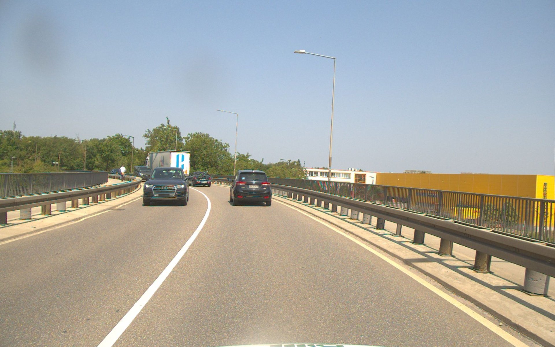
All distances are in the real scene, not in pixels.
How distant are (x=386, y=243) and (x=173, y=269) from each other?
4.60 metres

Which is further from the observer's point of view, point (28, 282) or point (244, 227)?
point (244, 227)

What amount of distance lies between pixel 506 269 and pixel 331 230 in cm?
574

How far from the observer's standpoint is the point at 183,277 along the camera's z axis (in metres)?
6.91

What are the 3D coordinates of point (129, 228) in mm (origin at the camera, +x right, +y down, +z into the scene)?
(-4086, 1478, 12470)

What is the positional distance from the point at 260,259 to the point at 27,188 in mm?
14901

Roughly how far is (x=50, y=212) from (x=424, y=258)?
36.8 ft

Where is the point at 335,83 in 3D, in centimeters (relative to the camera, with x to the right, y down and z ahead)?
(338, -532, 2972)

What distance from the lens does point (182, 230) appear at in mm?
12262

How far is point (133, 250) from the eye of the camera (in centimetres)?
909

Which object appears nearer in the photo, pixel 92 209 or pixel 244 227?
pixel 244 227

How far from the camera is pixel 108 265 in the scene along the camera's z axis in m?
7.68

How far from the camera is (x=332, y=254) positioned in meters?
8.89

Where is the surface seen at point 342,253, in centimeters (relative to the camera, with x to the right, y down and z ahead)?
(119, 155, 920)

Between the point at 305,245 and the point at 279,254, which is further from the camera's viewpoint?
the point at 305,245

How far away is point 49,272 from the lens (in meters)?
7.04

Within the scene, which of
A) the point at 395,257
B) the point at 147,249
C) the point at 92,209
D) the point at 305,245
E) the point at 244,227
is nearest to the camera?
the point at 395,257

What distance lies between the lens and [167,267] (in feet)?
24.8

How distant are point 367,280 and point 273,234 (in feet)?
17.1

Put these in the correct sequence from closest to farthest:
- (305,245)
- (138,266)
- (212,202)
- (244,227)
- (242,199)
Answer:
(138,266)
(305,245)
(244,227)
(242,199)
(212,202)

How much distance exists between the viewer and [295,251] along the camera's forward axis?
920 cm

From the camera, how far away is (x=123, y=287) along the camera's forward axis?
20.5 ft

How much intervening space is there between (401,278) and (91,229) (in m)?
8.82
